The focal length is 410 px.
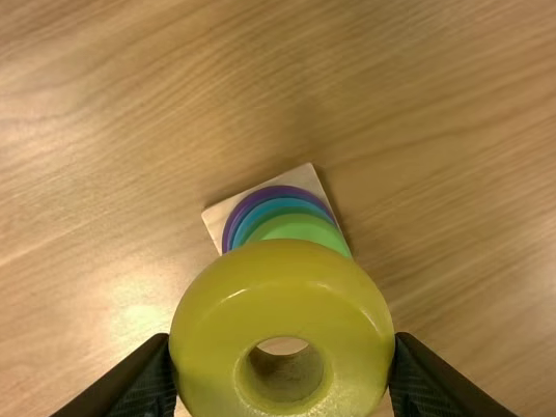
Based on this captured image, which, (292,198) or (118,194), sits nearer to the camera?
(292,198)

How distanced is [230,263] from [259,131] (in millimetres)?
221

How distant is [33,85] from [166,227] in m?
0.130

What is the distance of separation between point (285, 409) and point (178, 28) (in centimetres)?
26.9

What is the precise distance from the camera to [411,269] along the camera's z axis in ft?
1.030

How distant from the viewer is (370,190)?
1.003ft

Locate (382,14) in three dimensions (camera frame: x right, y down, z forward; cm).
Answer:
(7.6, -14.1, 29.7)

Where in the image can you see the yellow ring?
[282, 285]

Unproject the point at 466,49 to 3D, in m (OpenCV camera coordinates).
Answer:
(0.141, -0.120, 0.306)

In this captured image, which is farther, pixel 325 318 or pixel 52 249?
pixel 52 249

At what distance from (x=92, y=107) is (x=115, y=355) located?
0.179 meters

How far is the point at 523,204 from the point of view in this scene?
320 millimetres

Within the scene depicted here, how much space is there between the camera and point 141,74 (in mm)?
282

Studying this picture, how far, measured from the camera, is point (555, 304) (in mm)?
329

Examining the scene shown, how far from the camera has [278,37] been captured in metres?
0.290

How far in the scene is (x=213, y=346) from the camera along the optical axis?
0.257 ft

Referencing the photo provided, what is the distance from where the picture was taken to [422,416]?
59 millimetres

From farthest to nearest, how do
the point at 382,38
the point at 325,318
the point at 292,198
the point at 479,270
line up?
the point at 479,270
the point at 382,38
the point at 292,198
the point at 325,318
